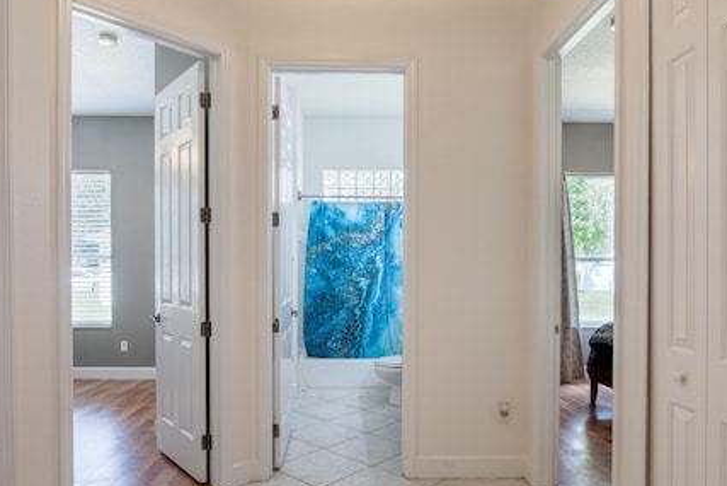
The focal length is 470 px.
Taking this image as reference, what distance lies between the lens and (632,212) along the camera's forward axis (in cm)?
179

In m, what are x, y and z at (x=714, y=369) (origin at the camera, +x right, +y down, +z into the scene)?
(1.04, 0.38, 1.38)

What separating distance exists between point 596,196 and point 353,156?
286 cm

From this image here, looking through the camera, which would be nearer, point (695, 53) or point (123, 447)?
point (695, 53)

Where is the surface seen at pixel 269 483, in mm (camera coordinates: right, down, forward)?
(-530, 1358, 2531)

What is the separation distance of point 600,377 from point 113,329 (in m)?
4.98

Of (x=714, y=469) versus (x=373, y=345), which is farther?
(x=373, y=345)

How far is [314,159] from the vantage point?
16.5 ft

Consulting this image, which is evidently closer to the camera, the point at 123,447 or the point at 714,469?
the point at 714,469

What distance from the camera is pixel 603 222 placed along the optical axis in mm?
5484

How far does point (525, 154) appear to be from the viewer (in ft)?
9.14

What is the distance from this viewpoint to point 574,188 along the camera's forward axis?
554 cm

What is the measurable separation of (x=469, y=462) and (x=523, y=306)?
0.97 metres

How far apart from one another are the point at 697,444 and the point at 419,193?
68.9 inches

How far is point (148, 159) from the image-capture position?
211 inches

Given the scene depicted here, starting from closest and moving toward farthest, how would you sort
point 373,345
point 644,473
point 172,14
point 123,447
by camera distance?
point 644,473, point 172,14, point 123,447, point 373,345

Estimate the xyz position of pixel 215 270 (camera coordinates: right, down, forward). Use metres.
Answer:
(-0.82, 0.16, 2.57)

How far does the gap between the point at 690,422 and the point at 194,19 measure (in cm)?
279

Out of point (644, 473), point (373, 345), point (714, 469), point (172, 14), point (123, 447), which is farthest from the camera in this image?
point (373, 345)

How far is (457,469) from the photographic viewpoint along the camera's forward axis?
2636 millimetres

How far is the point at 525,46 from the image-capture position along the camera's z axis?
9.34ft

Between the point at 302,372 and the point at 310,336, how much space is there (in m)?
0.36

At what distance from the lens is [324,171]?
4.97m
